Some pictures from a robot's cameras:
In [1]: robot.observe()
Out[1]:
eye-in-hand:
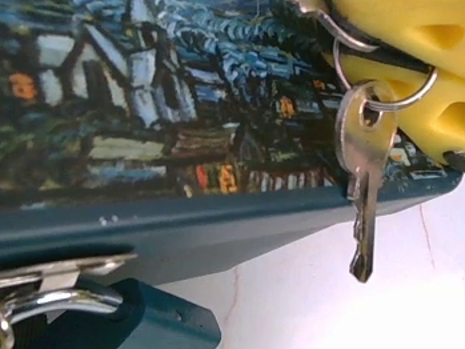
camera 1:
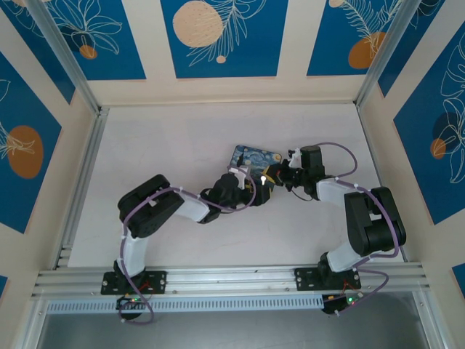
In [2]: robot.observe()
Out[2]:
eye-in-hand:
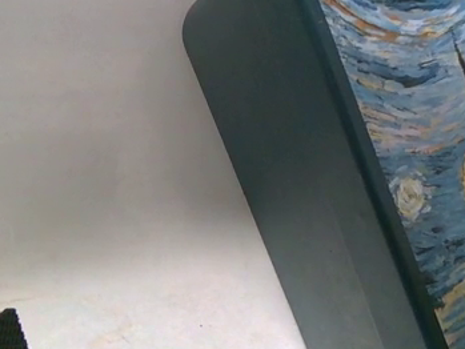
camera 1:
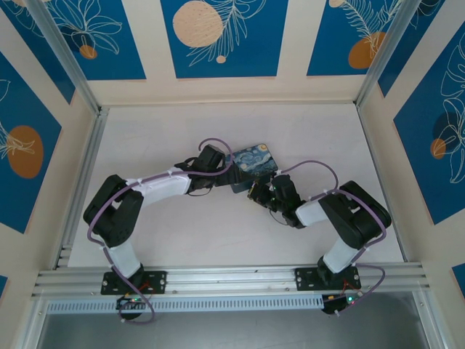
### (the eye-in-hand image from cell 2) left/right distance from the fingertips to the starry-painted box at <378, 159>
My estimate is 15 mm to the right.

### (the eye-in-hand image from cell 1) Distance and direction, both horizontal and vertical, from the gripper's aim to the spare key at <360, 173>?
I'd say 11 mm to the right and 36 mm up.

